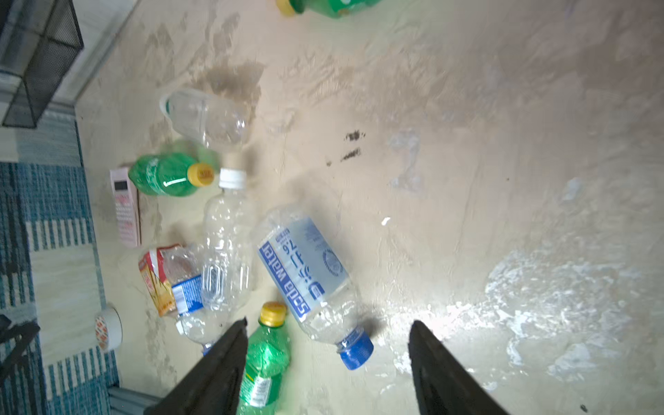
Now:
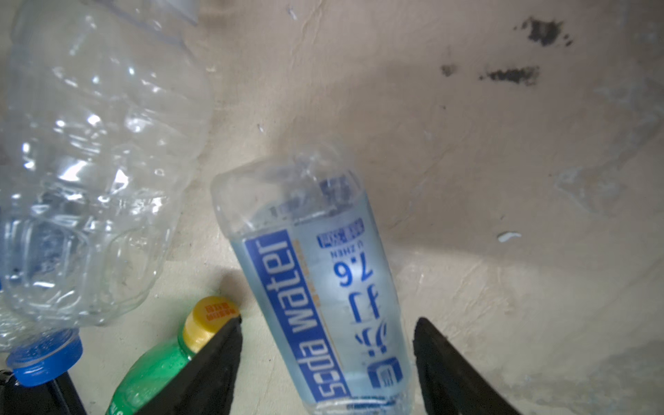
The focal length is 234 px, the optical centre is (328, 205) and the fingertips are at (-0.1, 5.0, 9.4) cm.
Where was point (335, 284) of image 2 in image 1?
[284, 254]
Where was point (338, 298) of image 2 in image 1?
[287, 259]
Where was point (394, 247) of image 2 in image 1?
[339, 246]
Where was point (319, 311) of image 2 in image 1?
[284, 267]
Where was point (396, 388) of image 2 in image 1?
[322, 297]
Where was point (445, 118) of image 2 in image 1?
[336, 181]
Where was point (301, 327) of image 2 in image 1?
[282, 278]
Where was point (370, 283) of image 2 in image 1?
[296, 250]
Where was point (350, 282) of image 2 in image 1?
[288, 251]
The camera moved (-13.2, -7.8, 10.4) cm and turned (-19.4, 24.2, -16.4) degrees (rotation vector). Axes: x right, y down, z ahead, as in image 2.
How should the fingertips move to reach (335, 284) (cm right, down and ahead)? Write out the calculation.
Same point in image 1: (284, 254)
Lens distortion: small
Without the rotation = (284, 254) rotated by (19.4, -24.2, 16.4) degrees = (163, 142)
Parallax in x = 163 − 335 = -172 px
Pixels from centre = 163 − 328 = -165 px
Depth = (focal length × move right − pixels from centre × move ahead) ÷ parallax = (234 × (-13.2) − (-165) × 10.4) ÷ (-172) = (-3088.8 − (-1716)) ÷ (-172) = -1372.8 ÷ (-172) = 8.0 cm
Right of the camera ≈ 0.2 cm
Down from the camera ≈ 2.5 cm
From the fingertips = (right, down, depth) − fingertips = (0.2, 2.5, 8.0) − (-0.1, 5.0, 9.4) = (0.3, -2.5, -1.4) cm
Would the fingertips close on that exact spot? no
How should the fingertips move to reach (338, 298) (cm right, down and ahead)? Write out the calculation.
Same point in image 1: (287, 259)
Lens distortion: small
Without the rotation = (287, 259) rotated by (19.4, -24.2, 16.4) degrees = (166, 149)
Parallax in x = 166 − 338 = -172 px
Pixels from centre = 166 − 328 = -162 px
Depth = (focal length × move right − pixels from centre × move ahead) ÷ parallax = (234 × (-13.2) − (-162) × 10.4) ÷ (-172) = (-3088.8 − (-1684.8)) ÷ (-172) = -1404 ÷ (-172) = 8.2 cm
Right of the camera ≈ 0.4 cm
Down from the camera ≈ 3.1 cm
From the fingertips = (right, down, depth) − fingertips = (0.4, 3.1, 8.2) − (-0.1, 5.0, 9.4) = (0.5, -1.9, -1.2) cm
Would the fingertips close on that exact spot? no
